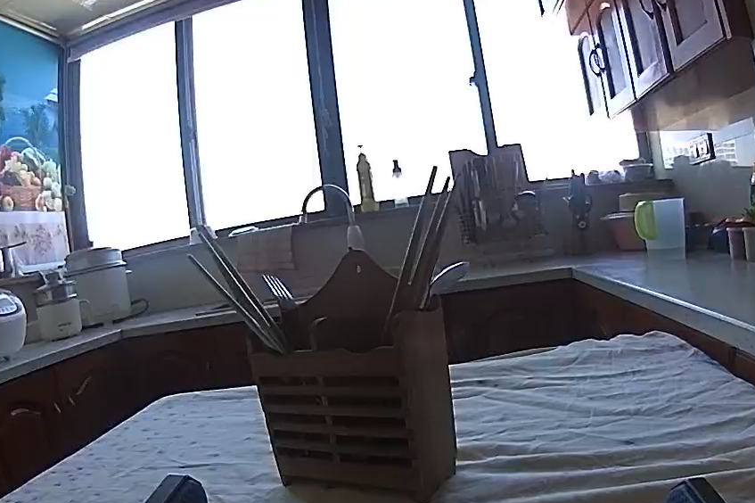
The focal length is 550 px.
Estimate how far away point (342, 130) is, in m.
2.148
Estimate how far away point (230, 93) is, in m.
2.154
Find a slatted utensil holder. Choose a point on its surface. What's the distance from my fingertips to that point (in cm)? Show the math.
Where the fingertips would meet: pixel (436, 471), depth ≈ 12.9 cm
Slatted utensil holder: pixel (364, 414), depth ≈ 38.4 cm
Forward = object depth - fingertip depth = 38.4 - 12.9 = 25.5 cm
Right of the fingertips ≈ -4.9 cm
Down from the fingertips ≈ 3.0 cm
Distance = √(forward² + right² + down²) = √(25.5² + (-4.9)² + 3.0²) = 26.1 cm
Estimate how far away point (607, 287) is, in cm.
109.6
